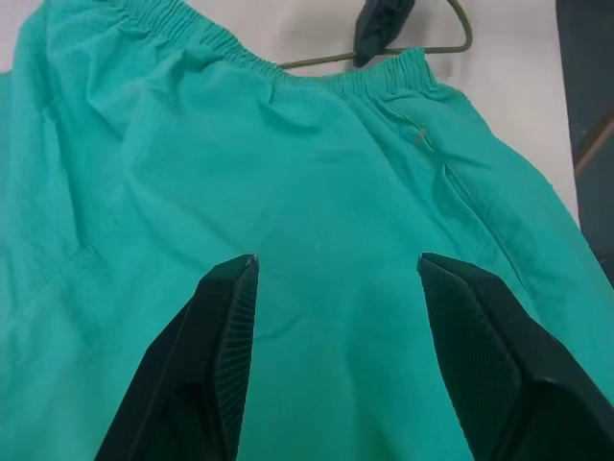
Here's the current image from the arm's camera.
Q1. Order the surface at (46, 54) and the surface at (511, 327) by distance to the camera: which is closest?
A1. The surface at (511, 327) is closest.

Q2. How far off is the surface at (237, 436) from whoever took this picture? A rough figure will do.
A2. It's about 75 millimetres away.

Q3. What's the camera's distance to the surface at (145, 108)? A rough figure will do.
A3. Its depth is about 202 millimetres.

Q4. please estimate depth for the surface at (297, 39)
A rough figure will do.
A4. Its depth is about 299 millimetres.

